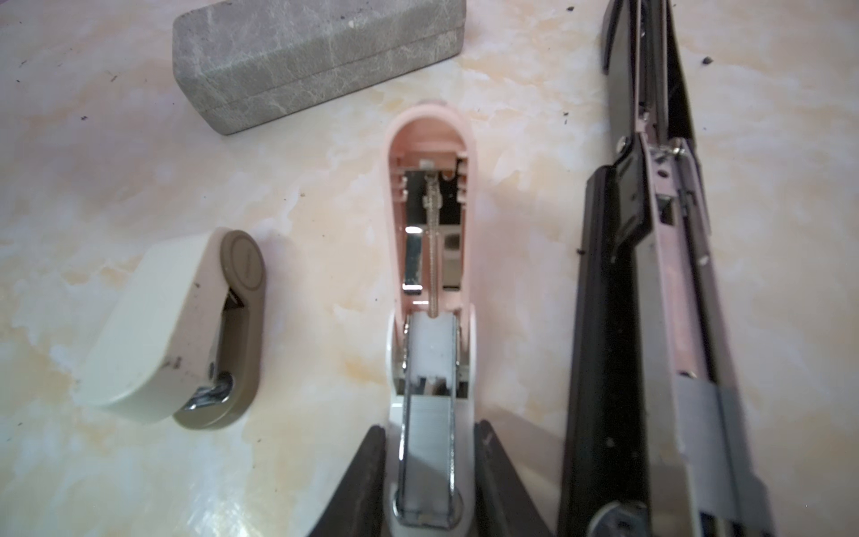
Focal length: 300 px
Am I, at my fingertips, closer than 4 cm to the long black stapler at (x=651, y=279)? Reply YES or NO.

NO

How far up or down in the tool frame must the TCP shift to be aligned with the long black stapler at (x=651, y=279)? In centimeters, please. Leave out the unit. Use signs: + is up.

4.4

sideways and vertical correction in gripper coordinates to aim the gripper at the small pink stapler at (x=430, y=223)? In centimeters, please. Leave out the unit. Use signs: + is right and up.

0.2, 6.3

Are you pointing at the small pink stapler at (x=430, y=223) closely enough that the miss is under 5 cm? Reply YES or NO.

NO

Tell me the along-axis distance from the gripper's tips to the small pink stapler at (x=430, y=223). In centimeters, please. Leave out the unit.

1.1

